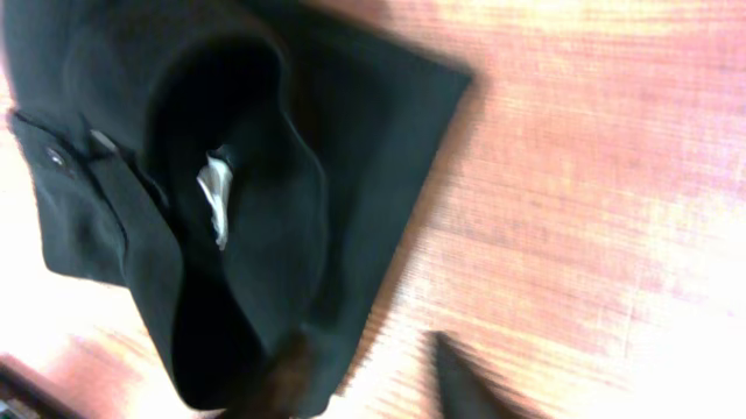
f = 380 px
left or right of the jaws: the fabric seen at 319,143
In the photo, the fabric seen at 319,143 is found to the left of the gripper.
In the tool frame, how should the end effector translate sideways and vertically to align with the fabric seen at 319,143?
The alignment correction needed for the fabric seen at 319,143 in the gripper frame is 0.021 metres to the left and 0.029 metres up.
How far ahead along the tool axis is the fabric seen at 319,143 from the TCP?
The gripper's remaining advance to be level with the fabric seen at 319,143 is 0.085 metres.
